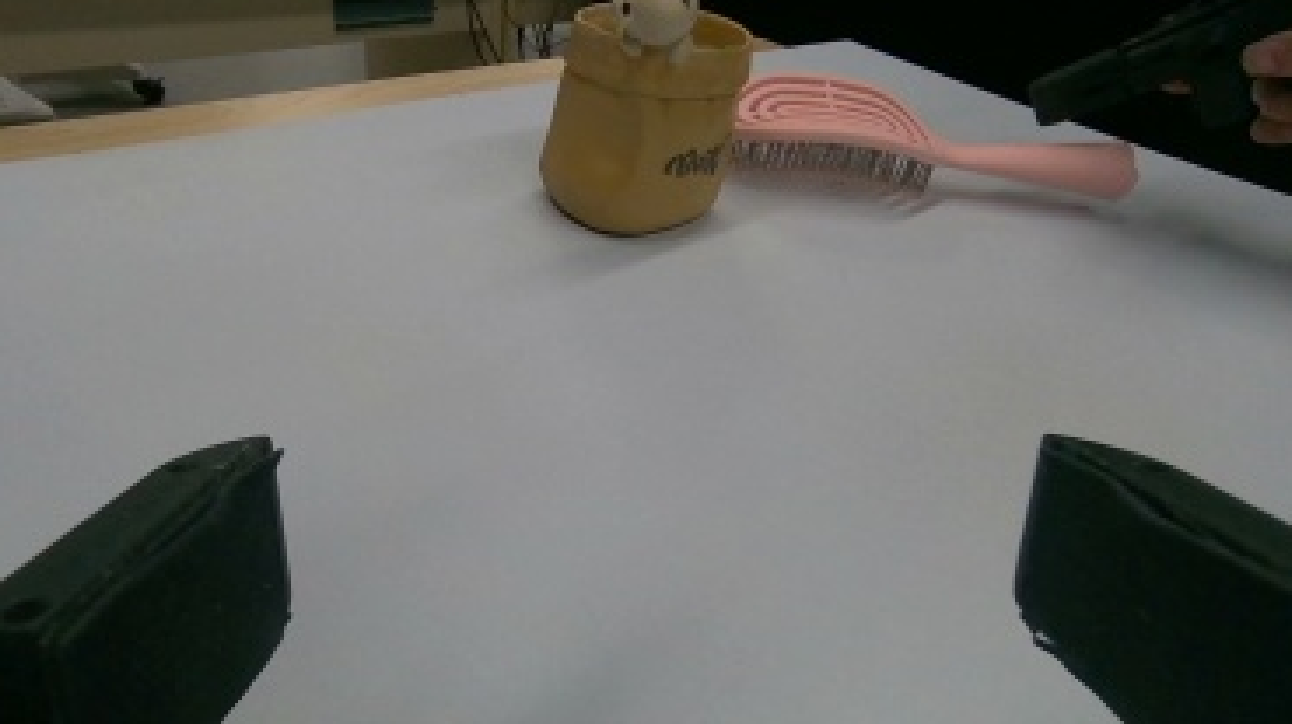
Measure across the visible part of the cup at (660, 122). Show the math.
Real size ~ 7.6 cm
Endpoints: (556, 100), (731, 138)
Apparent size = sqrt((731 - 556)**2 + (138 - 100)**2) = 179 px
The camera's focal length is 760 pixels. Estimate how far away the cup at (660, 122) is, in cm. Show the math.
Distance = focal length * real size / apparent size = 760 * 7.6 / 179 = 32.3 cm
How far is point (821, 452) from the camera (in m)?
0.239
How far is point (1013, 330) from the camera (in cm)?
31.1
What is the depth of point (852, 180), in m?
0.417
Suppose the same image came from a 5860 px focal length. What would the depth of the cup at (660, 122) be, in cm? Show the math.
Distance = focal length * real size / apparent size = 5860 * 7.6 / 179 = 248.8 cm
